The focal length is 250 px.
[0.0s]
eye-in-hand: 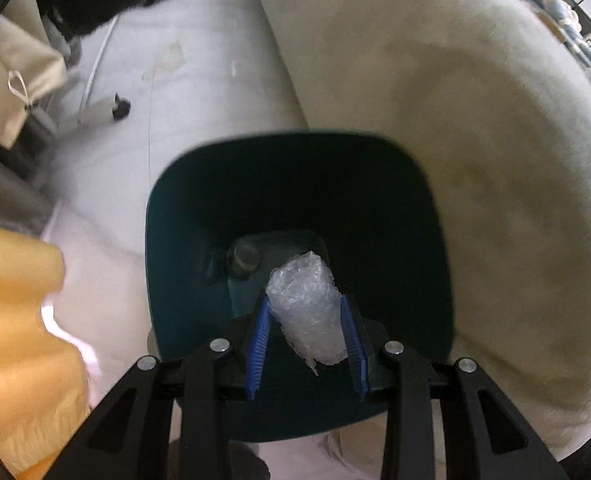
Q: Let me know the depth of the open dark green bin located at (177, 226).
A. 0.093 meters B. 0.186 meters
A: B
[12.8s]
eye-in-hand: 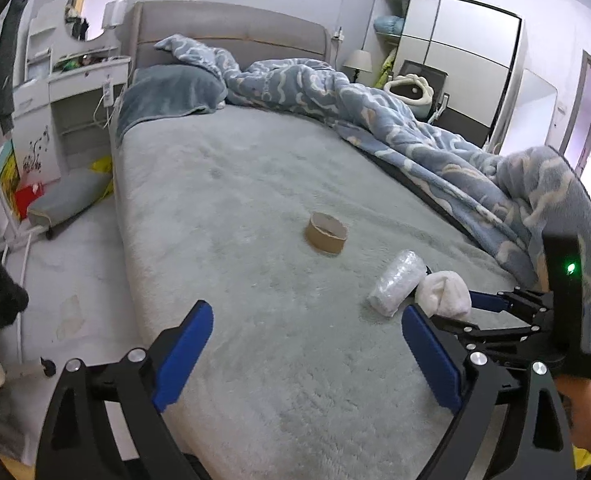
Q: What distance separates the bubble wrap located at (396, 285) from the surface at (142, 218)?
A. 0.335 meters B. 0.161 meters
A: A
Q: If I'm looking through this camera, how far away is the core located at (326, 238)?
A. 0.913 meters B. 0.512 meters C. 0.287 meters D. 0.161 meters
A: C
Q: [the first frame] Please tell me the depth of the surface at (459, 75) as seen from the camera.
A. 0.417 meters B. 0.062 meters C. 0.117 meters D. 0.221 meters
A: C
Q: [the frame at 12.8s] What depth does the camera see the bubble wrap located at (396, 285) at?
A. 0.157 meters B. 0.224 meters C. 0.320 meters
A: B
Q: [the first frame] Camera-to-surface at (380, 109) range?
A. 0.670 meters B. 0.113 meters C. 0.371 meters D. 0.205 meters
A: D
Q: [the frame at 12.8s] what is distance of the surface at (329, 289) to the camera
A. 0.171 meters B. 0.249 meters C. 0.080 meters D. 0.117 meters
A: B
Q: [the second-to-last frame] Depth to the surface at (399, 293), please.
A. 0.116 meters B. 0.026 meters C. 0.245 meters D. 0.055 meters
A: C
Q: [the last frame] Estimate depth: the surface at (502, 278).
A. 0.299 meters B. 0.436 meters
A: A
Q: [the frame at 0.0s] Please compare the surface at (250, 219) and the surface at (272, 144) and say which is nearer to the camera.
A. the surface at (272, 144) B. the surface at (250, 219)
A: A
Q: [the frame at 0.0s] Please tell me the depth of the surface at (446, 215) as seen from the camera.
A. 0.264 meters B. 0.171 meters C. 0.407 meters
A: B
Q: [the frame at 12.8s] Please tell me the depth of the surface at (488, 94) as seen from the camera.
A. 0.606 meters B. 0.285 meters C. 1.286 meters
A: C
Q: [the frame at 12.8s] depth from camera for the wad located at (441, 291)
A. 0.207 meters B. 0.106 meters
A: A
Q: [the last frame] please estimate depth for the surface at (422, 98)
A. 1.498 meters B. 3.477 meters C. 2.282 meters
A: A
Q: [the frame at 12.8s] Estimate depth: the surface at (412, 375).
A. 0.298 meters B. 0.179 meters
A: B
